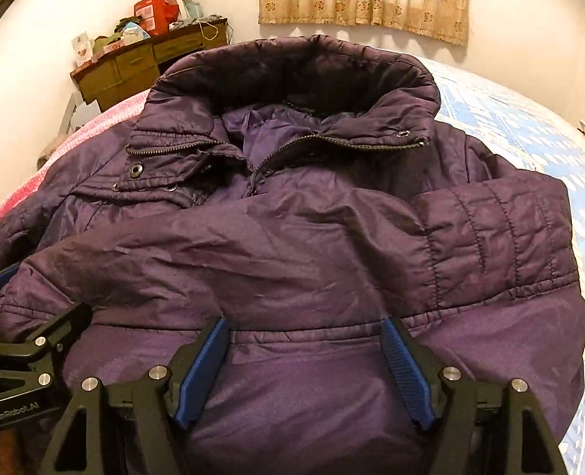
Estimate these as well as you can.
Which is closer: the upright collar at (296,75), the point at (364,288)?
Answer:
the point at (364,288)
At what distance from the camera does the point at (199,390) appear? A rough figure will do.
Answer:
I'd estimate 3 inches.
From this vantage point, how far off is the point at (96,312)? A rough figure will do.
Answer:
About 4 inches.
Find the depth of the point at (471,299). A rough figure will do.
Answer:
I'd estimate 4 inches.
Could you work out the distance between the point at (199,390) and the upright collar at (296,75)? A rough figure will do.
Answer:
I get 10 inches.
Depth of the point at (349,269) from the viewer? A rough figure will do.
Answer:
4 inches or so.
